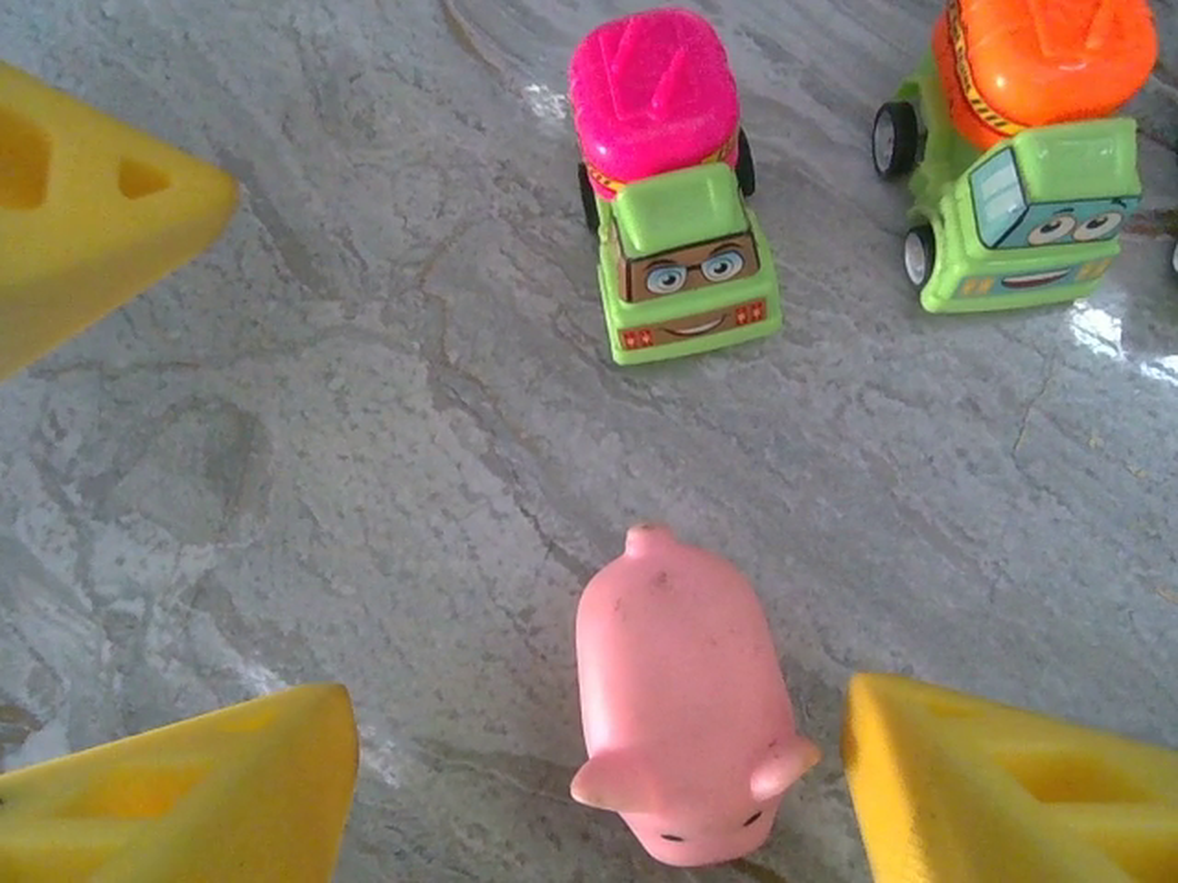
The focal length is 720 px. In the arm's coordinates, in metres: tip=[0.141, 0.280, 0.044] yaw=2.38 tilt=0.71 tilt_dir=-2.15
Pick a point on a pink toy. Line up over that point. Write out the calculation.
Pink toy: at (696, 749)
Spot straight below the gripper: (606, 709)
Offset right in the picture ~ 0.012 m
Offset up in the picture ~ -0.005 m
Picture right, in the arm's axes = (cos(yaw), sin(yaw)) = (cos(2.38), sin(2.38)) = (-0.724, 0.690)
Picture up, in the arm's axes = (-sin(yaw), cos(yaw)) = (-0.690, -0.724)
Move = offset right * picture right + offset up * picture up = 0.012 * (-0.724, 0.690) + (-0.005) * (-0.690, -0.724) = (-0.005, 0.012) m
New position = tip + move = (0.141, 0.280) + (-0.005, 0.012) = (0.136, 0.292) m
Distance to move = sqrt((-0.005)**2 + 0.012**2) = 0.013 m
Lined up already (within 0.02 m)? 0.013 < 0.02, so yes
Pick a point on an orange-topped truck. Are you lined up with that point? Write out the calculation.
Orange-topped truck: at (1013, 146)
Spot straight below the gripper: (606, 709)
Offset right in the picture ~ 0.062 m
Offset up in the picture ~ 0.077 m
Picture right, in the arm's axes = (cos(yaw), sin(yaw)) = (cos(2.38), sin(2.38)) = (-0.724, 0.690)
Picture up, in the arm's axes = (-sin(yaw), cos(yaw)) = (-0.690, -0.724)
Move = offset right * picture right + offset up * picture up = 0.062 * (-0.724, 0.690) + 0.077 * (-0.690, -0.724) = (-0.098, -0.013) m
New position = tip + move = (0.141, 0.280) + (-0.098, -0.013) = (0.043, 0.267) m
Distance to move = sqrt((-0.098)**2 + (-0.013)**2) = 0.099 m
Lined up (within 0.02 m)? 0.099 >= 0.02, so no
